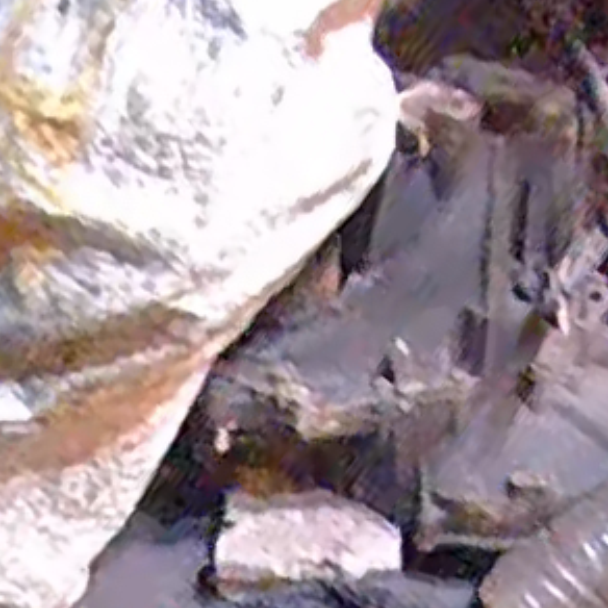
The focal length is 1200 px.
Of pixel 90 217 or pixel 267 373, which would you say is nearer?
pixel 90 217

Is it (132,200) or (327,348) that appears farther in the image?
(327,348)

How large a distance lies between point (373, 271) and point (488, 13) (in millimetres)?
219

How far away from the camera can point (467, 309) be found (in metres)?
0.965

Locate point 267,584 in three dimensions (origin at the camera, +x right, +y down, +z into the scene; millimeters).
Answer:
(-31, 241, 1025)

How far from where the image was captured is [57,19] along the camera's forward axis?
710mm

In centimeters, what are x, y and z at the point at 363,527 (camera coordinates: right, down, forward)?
(5.1, 19.3, 102.4)

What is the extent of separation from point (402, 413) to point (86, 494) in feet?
0.860

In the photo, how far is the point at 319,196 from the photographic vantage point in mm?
841

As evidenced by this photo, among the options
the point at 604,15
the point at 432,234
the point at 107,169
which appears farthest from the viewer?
the point at 432,234

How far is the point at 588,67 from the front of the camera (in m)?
0.904

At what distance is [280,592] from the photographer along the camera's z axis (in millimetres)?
1023

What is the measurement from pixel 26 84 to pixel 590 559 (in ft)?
1.875

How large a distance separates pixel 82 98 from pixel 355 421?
0.389m

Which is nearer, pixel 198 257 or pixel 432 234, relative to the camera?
pixel 198 257

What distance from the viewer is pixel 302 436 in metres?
0.988

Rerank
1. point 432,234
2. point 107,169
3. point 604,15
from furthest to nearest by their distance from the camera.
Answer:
point 432,234
point 604,15
point 107,169

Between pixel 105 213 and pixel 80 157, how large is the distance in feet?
0.123

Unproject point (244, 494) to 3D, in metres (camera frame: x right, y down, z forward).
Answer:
(-0.051, 0.164, 1.031)

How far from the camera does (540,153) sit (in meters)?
0.923

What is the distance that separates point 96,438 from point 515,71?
44.1cm

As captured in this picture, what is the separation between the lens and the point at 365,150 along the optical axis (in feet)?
2.850

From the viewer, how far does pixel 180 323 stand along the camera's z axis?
79.5 centimetres
